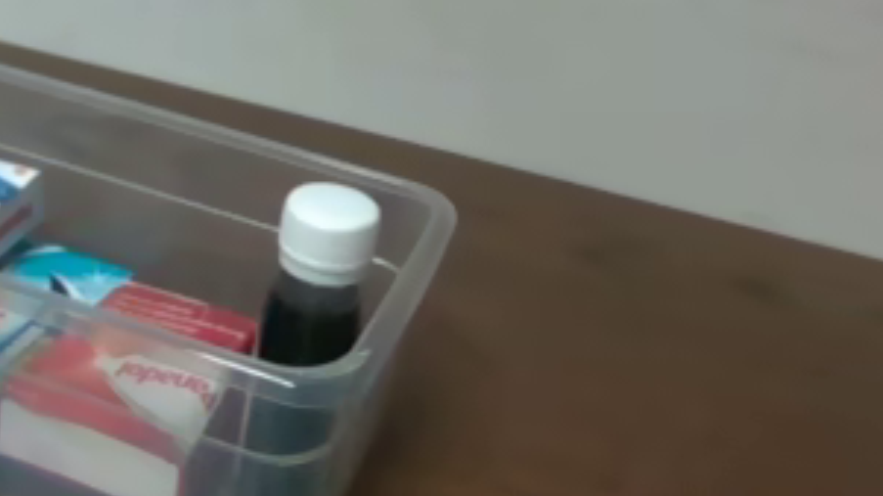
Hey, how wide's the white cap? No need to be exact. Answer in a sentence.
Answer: The white cap has a width of 3 centimetres.
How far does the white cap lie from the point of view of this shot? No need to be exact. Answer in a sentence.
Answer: Looking through the camera, the white cap is about 28 centimetres away.
